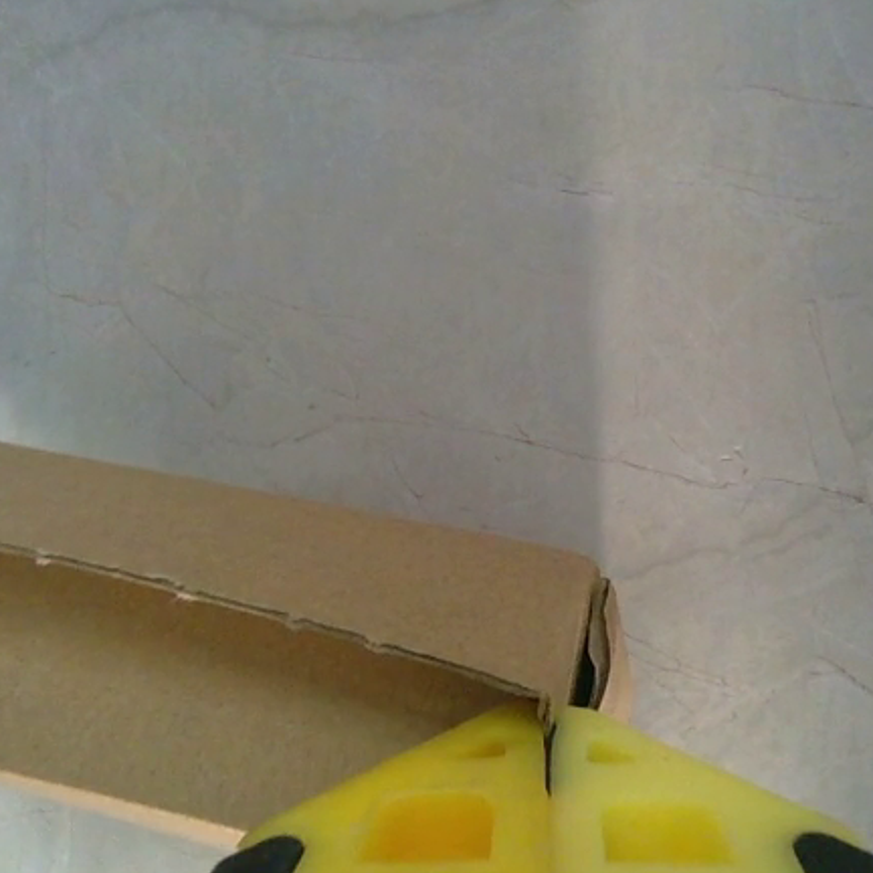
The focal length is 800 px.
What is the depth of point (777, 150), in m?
0.236
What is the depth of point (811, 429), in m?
0.224
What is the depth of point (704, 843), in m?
0.070
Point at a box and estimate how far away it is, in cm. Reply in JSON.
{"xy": [176, 653], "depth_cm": 10.7}
